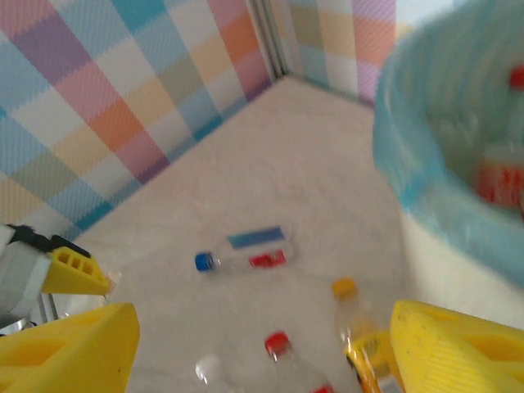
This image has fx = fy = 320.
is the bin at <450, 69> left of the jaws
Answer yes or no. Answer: No.
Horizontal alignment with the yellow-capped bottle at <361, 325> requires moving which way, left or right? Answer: From what I can see, right.
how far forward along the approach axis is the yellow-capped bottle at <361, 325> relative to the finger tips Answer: 21.6cm from the fingertips.
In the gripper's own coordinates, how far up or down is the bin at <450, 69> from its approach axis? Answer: The gripper should go 5.1cm up.
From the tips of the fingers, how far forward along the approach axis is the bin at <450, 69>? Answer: 22.2cm forward.
